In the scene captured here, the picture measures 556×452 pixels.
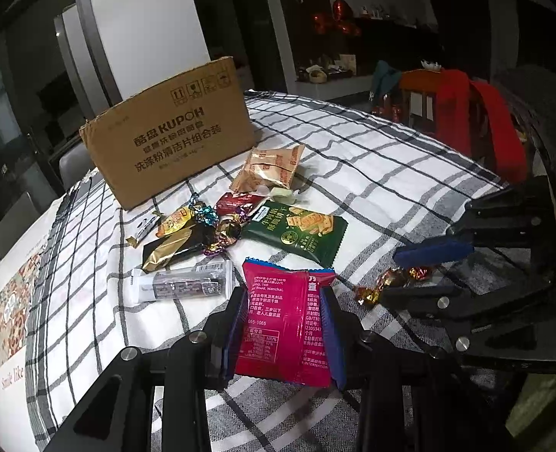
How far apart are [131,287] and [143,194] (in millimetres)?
168

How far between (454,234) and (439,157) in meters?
0.204

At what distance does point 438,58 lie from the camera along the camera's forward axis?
2292mm

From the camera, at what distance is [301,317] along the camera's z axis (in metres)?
0.107

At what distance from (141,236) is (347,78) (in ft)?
8.672

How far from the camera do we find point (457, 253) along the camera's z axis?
0.118 m

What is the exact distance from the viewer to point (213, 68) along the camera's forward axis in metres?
0.255

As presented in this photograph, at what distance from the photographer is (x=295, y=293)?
11.6 cm

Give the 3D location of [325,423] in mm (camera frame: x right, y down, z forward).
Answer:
(28, 116, 102)

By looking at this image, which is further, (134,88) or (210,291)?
(134,88)

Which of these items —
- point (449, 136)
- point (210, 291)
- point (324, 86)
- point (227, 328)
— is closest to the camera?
point (227, 328)

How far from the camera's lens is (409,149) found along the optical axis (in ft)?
0.933

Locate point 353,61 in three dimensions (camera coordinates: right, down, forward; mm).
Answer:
(841, -1887, 2117)

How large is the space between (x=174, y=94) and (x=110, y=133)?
0.100m

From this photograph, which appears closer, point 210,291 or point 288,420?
point 288,420

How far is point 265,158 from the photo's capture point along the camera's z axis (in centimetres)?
25.2

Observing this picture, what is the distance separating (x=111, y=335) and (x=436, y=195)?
36.4 centimetres

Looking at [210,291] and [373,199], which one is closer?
[210,291]

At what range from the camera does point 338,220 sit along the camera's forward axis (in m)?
0.209

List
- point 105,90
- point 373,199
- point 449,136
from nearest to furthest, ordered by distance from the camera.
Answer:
1. point 373,199
2. point 449,136
3. point 105,90

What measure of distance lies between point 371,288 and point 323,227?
0.223ft

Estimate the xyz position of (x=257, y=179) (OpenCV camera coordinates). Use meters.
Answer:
(-0.022, -0.051, 0.252)

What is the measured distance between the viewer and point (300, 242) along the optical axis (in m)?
0.195
